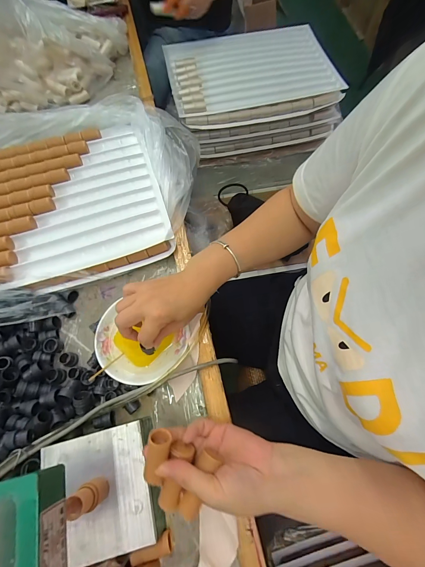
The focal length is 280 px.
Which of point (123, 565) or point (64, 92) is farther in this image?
point (64, 92)

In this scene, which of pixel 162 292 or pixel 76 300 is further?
pixel 76 300

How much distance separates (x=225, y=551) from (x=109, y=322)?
0.320 meters

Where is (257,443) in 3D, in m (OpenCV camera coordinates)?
(0.047, 0.165, 0.295)

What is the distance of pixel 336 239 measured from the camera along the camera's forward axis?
0.836 ft

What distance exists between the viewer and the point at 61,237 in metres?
0.477

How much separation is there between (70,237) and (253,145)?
60.5cm

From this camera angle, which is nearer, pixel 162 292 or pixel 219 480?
pixel 219 480

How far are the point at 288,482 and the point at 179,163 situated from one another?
0.508 metres

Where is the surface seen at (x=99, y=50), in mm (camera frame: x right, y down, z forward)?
(-272, -562, 663)

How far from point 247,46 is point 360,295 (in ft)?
2.983

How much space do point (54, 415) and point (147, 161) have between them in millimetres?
446

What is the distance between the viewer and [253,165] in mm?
865

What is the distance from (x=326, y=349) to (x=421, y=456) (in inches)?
4.12

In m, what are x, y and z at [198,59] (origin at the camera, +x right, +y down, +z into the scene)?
(-0.039, -0.651, 0.792)

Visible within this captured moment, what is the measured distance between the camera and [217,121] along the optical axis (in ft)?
2.389

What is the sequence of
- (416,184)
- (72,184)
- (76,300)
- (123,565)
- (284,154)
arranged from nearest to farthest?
(416,184) → (123,565) → (76,300) → (72,184) → (284,154)

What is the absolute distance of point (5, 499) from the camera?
0.183 meters

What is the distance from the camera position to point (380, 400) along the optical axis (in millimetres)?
218

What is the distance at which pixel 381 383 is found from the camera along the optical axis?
0.219 m

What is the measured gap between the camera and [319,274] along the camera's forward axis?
27.7cm

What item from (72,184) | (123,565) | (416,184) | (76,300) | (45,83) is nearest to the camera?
(416,184)

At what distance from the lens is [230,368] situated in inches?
24.54
